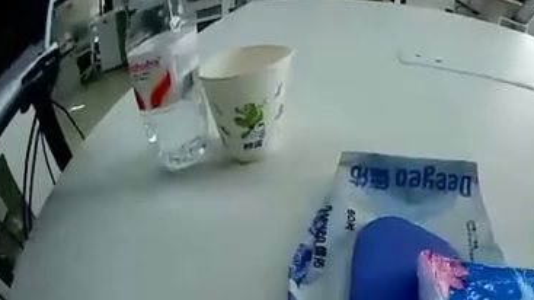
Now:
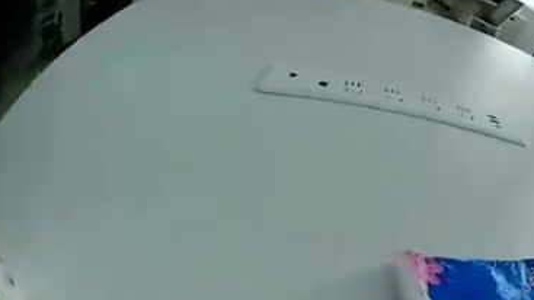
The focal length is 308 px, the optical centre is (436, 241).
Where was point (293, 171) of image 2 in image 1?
[446, 93]
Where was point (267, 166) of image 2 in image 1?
[432, 90]
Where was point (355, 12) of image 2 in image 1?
[426, 20]
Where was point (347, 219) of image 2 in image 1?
[479, 111]
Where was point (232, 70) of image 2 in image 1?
[377, 51]
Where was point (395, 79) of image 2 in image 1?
[475, 61]
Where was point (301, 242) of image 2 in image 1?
[463, 115]
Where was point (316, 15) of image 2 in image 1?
[402, 23]
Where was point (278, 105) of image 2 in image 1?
[420, 69]
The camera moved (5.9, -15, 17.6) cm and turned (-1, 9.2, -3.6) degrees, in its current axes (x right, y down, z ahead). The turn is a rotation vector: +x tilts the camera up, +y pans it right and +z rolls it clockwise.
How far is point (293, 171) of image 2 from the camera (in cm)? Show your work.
Match in image 1: (446, 93)
Lens distortion: too large to triangulate
Depth by eye ≈ 17.9 cm
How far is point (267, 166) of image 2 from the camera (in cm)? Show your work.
Match in image 1: (432, 90)
Lens distortion: too large to triangulate
Depth by eye ≈ 17.2 cm
